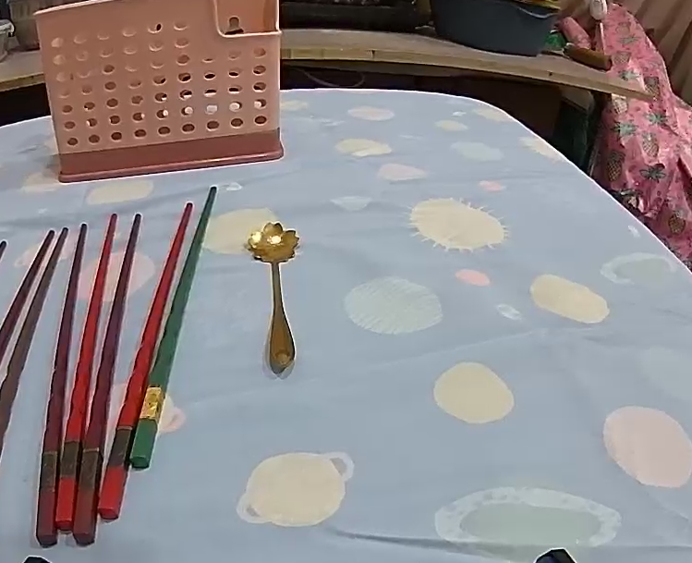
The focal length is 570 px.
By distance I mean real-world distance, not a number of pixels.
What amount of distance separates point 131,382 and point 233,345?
51 millimetres

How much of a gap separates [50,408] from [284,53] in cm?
66.6

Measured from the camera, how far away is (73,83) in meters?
0.39

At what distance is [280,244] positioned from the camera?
32.9cm

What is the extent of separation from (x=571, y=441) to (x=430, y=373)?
0.230ft

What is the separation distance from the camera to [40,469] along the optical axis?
0.618 feet

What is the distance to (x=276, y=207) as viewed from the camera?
1.251 ft

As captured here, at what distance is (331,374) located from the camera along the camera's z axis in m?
0.25

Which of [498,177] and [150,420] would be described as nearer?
[150,420]

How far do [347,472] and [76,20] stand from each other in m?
0.37

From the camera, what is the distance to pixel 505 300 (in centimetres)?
30.5

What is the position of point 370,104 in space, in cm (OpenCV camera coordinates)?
(3.0, -19.8, 61.9)

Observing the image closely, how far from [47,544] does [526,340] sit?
0.762 ft

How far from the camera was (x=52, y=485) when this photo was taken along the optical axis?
0.597ft

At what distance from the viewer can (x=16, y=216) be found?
1.221 ft

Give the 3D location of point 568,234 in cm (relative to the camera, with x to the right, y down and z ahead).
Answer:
(15.5, -3.8, 38.2)

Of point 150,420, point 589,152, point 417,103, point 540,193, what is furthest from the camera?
point 589,152

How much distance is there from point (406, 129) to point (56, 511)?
0.46 meters

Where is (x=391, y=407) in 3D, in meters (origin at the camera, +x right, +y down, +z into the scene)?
(0.019, 0.052, 0.234)

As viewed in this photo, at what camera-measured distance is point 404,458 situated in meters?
0.21

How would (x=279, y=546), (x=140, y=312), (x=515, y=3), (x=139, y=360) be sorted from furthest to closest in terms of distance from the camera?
1. (x=515, y=3)
2. (x=140, y=312)
3. (x=139, y=360)
4. (x=279, y=546)

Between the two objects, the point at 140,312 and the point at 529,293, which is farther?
the point at 529,293

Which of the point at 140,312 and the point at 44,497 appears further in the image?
the point at 140,312
